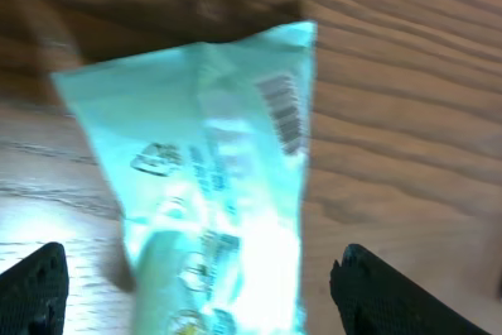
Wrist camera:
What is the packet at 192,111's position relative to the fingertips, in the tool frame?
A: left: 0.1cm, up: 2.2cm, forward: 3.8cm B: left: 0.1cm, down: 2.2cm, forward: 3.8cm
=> A
